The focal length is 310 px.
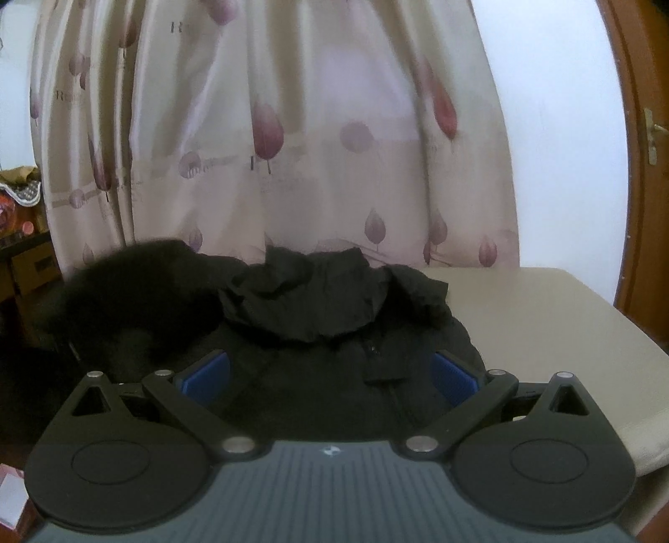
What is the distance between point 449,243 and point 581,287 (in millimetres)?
365

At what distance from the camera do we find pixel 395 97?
0.64 meters

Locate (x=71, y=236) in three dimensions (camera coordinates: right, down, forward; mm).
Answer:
(-983, -163, 884)

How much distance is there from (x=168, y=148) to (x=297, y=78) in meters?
0.42

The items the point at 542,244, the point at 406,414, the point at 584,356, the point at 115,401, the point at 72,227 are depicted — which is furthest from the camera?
the point at 72,227

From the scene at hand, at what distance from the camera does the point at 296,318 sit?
0.42m

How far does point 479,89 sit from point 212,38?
0.74 meters

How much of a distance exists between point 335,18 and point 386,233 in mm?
593

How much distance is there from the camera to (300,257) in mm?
721

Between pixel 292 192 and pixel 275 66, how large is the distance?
1.077 feet

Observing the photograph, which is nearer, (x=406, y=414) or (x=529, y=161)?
(x=406, y=414)

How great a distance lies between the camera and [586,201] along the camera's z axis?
0.64 m

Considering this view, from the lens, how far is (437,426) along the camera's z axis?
61mm

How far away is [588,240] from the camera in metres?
0.68

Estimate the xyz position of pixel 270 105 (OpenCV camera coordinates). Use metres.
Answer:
(-0.135, -0.404, 0.635)

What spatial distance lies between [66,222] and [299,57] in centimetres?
101.4

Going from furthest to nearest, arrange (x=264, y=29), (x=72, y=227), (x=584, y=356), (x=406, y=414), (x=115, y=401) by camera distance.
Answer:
(x=72, y=227), (x=264, y=29), (x=584, y=356), (x=406, y=414), (x=115, y=401)

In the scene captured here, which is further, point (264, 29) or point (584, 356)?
point (264, 29)

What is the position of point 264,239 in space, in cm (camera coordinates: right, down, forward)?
(-16.8, -10.6, 81.0)

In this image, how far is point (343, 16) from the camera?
57.8 cm

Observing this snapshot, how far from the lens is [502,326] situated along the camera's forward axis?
0.47 meters

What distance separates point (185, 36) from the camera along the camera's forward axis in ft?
2.06
